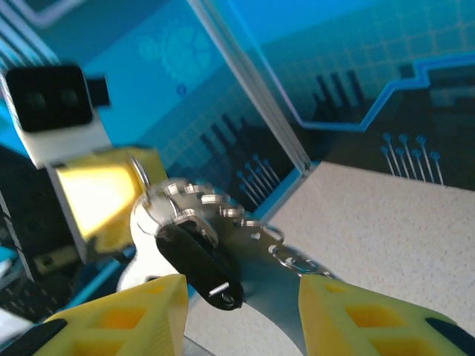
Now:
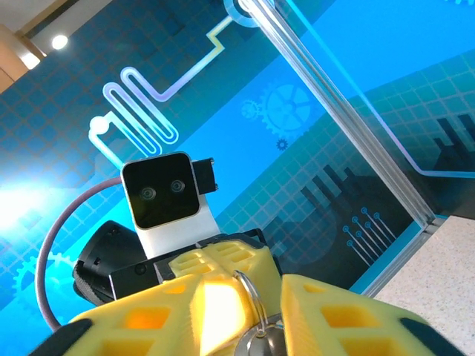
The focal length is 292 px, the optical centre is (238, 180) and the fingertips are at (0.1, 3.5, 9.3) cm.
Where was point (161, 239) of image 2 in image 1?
[48, 145]
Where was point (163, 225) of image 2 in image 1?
[51, 131]
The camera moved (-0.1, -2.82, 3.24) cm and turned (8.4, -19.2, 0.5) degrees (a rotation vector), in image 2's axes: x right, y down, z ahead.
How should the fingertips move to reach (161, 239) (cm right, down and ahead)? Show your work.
In image 1: (48, 145)
Lens distortion: small
With the camera's turn undone = (48, 145) rotated by (-8.4, 19.2, -0.5) degrees = (167, 191)
Parallax in y = 191 − 239 = -48 px
Pixels from centre = 191 − 180 = 11 px
Depth = (focal length × move down − pixels from centre × move ahead) ÷ parallax = (292 × (-2.82) − 11 × 3.24) ÷ (-48) = (-823.44 − 35.64) ÷ (-48) = -859.08 ÷ (-48) = 17.9 cm
Right of the camera = (x − centre x) × depth ÷ focal length = (161 − 238) × 17.9 ÷ 292 = -4.7 cm
Down from the camera = (y − centre y) × depth ÷ focal length = (239 − 180) × 17.9 ÷ 292 = 3.6 cm
From the fingertips = (right, down, depth) − fingertips = (-4.7, 3.6, 17.9) − (0.1, 3.5, 9.3) = (-4.8, 0.1, 8.6) cm
Between the fingers? no
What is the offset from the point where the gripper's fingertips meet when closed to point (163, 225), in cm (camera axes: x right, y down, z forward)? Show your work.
In image 1: (51, 131)
Lens distortion: small
With the camera's turn undone = (51, 131) rotated by (-8.4, 19.2, -0.5) degrees = (170, 179)
Parallax in y = 179 − 225 = -46 px
Pixels from centre = 179 − 180 = -1 px
Depth = (focal length × move down − pixels from centre × move ahead) ÷ parallax = (292 × (-2.82) − (-1) × 3.24) ÷ (-46) = (-823.44 − (-3.24)) ÷ (-46) = -820.2 ÷ (-46) = 17.8 cm
Right of the camera = (x − centre x) × depth ÷ focal length = (163 − 238) × 17.8 ÷ 292 = -4.6 cm
Down from the camera = (y − centre y) × depth ÷ focal length = (225 − 180) × 17.8 ÷ 292 = 2.7 cm
From the fingertips = (right, down, depth) − fingertips = (-4.6, 2.7, 17.8) − (0.1, 3.5, 9.3) = (-4.7, -0.8, 8.5) cm
Between the fingers? no
